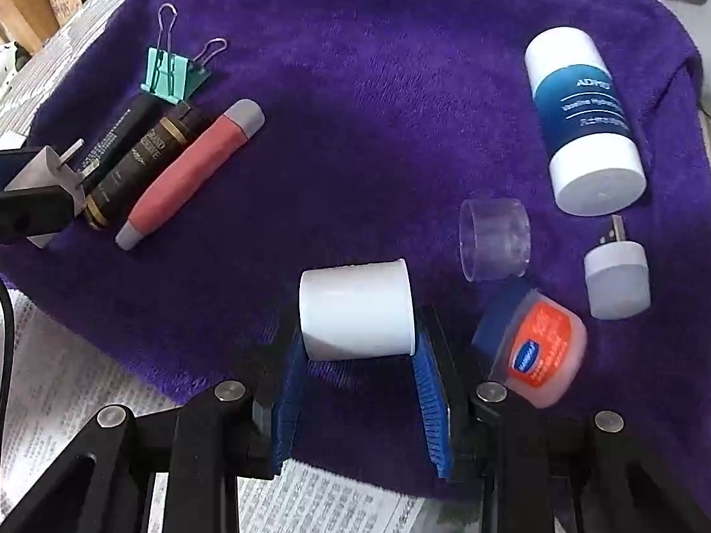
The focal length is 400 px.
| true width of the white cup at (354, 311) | 31 mm |
